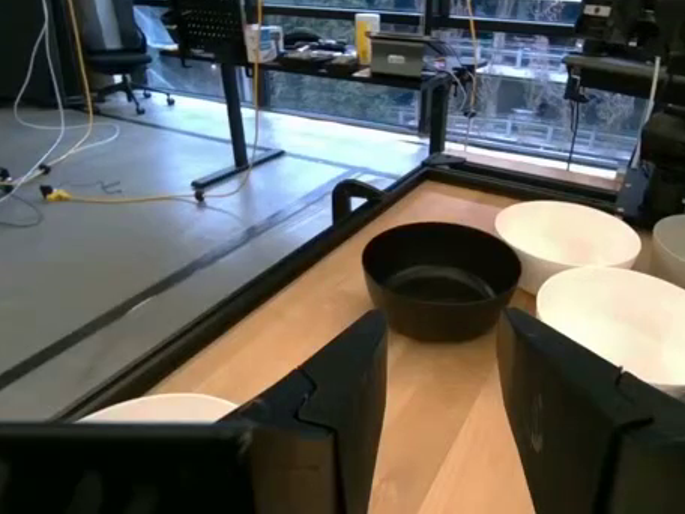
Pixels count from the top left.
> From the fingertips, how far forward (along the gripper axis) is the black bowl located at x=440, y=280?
The black bowl located at x=440, y=280 is 16.0 inches ahead.
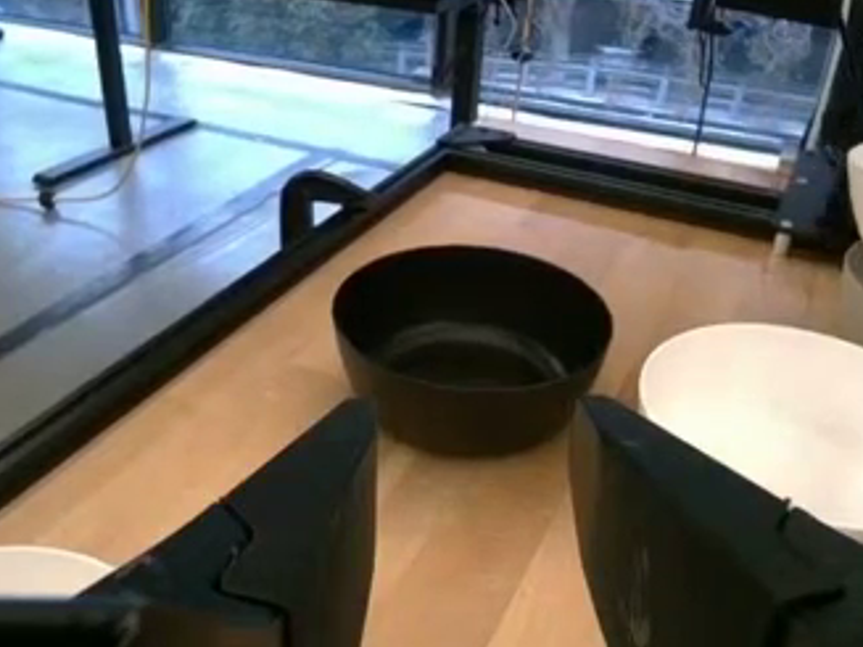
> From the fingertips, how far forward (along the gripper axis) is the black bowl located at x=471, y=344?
The black bowl located at x=471, y=344 is 16.1 inches ahead.
